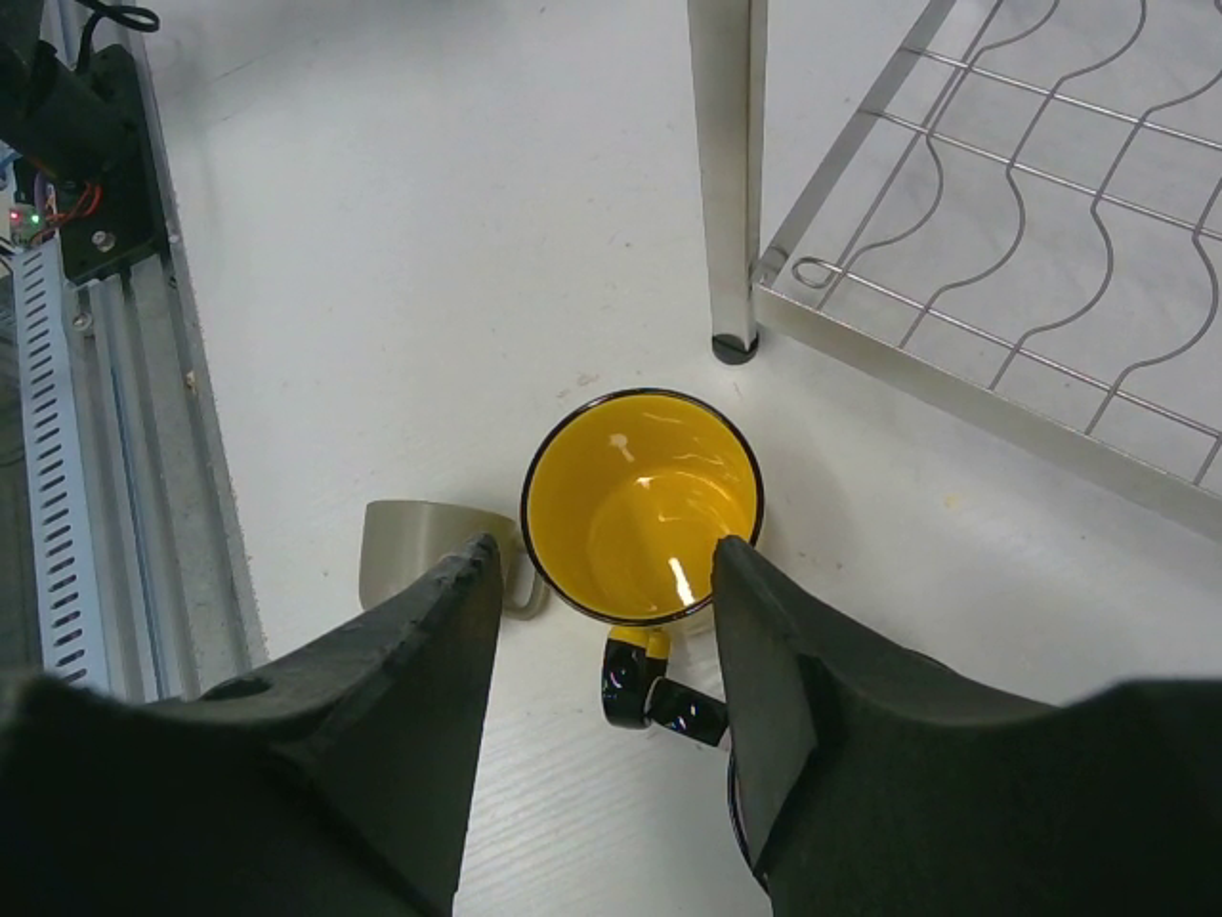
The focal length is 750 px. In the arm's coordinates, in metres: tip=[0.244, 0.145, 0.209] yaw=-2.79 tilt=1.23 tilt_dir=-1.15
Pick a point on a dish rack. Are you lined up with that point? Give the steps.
Dish rack: at (999, 243)
Where the gripper would land, going straight down: (676, 623)
Error right in the picture ≈ 0.153 m
Error up in the picture ≈ 0.189 m
Picture right, in the arm's axes = (cos(yaw), sin(yaw)) = (cos(-2.79), sin(-2.79)) = (-0.939, -0.344)
Picture up, in the arm's axes = (-sin(yaw), cos(yaw)) = (0.344, -0.939)
Move = error right · picture right + error up · picture up = 0.153 · (-0.939, -0.344) + 0.189 · (0.344, -0.939) = (-0.079, -0.230) m
Target = tip + move = (0.244, 0.145) + (-0.079, -0.230) = (0.165, -0.085) m
Length of the move = √((-0.079)² + (-0.230)²) = 0.243 m
Lined up (within 0.02 m)? 0.243 ≥ 0.02, so no
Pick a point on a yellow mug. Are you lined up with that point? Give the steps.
Yellow mug: at (642, 478)
Where the gripper would land, going straight down: (676, 623)
Error right in the picture ≈ -0.023 m
Error up in the picture ≈ 0.076 m
Picture right, in the arm's axes = (cos(yaw), sin(yaw)) = (cos(-2.79), sin(-2.79)) = (-0.939, -0.344)
Picture up, in the arm's axes = (-sin(yaw), cos(yaw)) = (0.344, -0.939)
Move = error right · picture right + error up · picture up = -0.023 · (-0.939, -0.344) + 0.076 · (0.344, -0.939) = (0.048, -0.063) m
Target = tip + move = (0.244, 0.145) + (0.048, -0.063) = (0.292, 0.082) m
Length of the move = √(0.048² + (-0.063)²) = 0.079 m
Lined up (within 0.02 m)? 0.079 ≥ 0.02, so no
